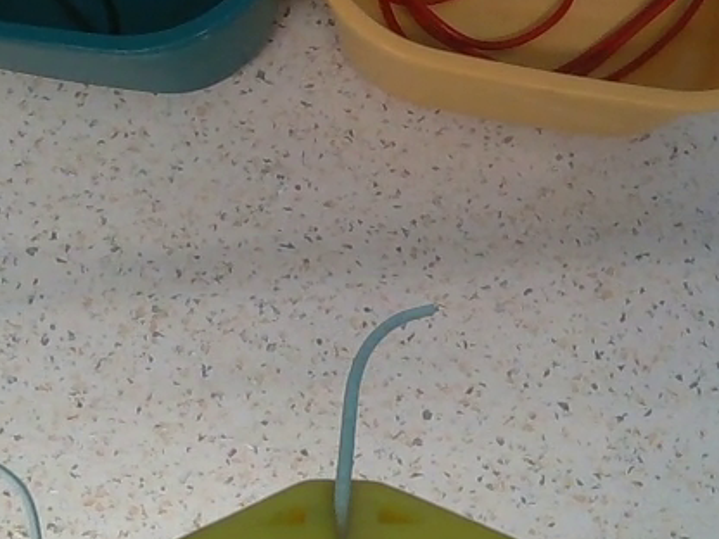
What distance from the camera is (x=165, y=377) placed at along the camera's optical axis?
0.809 ft

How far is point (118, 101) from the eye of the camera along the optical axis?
0.852ft

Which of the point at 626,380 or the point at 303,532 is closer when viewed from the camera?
the point at 303,532

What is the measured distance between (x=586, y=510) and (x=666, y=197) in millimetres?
121

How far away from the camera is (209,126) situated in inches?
10.21

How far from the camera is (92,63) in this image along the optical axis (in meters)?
0.211

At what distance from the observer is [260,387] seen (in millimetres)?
247

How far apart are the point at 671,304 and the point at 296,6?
185 millimetres

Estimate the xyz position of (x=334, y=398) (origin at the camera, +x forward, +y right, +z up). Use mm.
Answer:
(248, -9, -47)

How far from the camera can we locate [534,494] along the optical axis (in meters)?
0.246

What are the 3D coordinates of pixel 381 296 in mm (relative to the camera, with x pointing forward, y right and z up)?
(253, 8, -10)

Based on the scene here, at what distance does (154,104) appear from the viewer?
10.22 inches

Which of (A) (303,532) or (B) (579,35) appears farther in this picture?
(B) (579,35)

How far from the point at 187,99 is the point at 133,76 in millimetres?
36

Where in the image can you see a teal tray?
(40, 28)

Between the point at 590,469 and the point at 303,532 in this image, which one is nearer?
the point at 303,532

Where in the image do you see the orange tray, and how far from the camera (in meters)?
(557, 97), 0.204 meters

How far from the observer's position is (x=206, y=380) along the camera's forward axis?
247mm

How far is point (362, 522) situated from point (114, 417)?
19.1 cm
